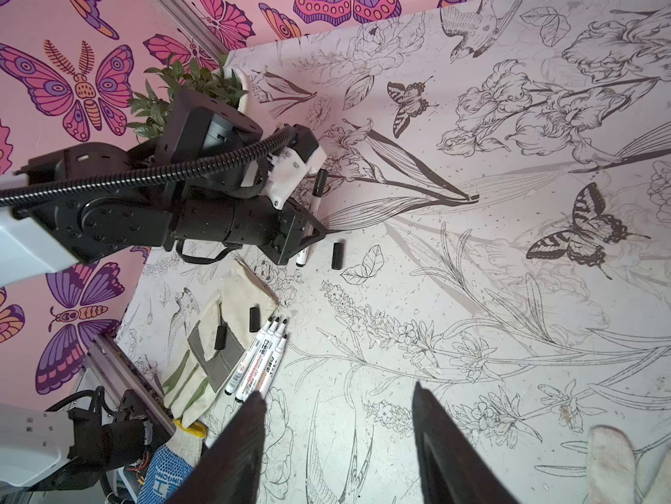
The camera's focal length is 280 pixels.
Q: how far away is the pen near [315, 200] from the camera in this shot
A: ~16.4 inches
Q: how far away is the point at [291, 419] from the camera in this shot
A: ~14.9 inches
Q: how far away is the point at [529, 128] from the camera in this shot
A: ~12.6 inches
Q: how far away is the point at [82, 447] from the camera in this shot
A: ~15.1 inches
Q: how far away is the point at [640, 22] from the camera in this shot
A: ~11.4 inches
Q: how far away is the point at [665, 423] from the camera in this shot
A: ~8.7 inches
